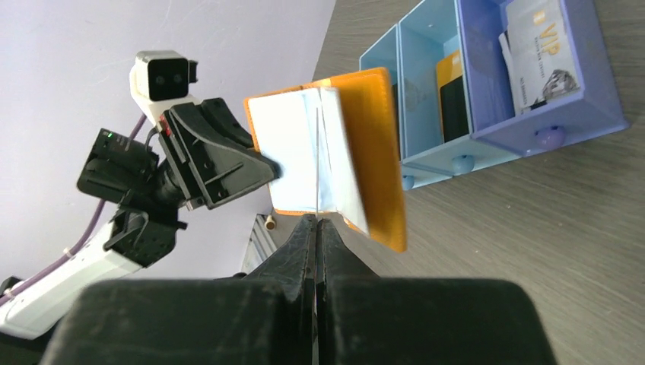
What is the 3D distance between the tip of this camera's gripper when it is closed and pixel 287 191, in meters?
0.12

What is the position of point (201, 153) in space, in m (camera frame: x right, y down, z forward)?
(-0.114, -0.028, 0.303)

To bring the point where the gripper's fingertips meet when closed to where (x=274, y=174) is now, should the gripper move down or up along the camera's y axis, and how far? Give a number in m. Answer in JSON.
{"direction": "up", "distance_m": 0.024}

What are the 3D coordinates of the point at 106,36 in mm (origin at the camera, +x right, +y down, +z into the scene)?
(-401, -271, 597)

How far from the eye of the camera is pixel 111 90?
63.2 cm

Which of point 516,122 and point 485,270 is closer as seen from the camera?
point 516,122

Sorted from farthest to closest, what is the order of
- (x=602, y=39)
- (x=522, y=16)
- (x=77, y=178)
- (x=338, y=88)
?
1. (x=77, y=178)
2. (x=522, y=16)
3. (x=602, y=39)
4. (x=338, y=88)

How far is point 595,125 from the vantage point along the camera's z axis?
0.756 ft

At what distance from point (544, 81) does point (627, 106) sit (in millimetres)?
56

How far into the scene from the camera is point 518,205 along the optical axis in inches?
11.39

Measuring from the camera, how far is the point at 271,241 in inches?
29.82

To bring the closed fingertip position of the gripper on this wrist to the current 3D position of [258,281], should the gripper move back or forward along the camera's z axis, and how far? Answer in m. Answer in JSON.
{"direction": "back", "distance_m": 0.115}

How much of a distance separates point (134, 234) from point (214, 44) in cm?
45.7

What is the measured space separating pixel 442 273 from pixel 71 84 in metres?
0.70

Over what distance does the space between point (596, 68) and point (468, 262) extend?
7.53 inches

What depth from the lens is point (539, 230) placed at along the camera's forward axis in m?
0.27

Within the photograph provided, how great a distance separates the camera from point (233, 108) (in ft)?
2.41

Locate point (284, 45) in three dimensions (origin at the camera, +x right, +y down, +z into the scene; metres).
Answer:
(-0.088, -0.308, 0.731)

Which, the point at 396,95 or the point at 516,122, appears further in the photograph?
the point at 396,95

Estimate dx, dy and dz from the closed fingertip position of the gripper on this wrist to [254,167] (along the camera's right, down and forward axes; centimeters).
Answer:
(-5.5, -3.0, 12.6)

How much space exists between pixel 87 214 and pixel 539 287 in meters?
0.81

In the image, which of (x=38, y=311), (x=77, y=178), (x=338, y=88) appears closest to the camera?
(x=338, y=88)

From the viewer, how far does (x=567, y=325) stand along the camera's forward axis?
24.4 centimetres

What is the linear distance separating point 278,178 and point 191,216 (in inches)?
24.04

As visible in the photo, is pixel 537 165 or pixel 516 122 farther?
pixel 537 165

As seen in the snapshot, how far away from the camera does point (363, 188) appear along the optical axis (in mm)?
224

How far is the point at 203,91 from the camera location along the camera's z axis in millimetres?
697
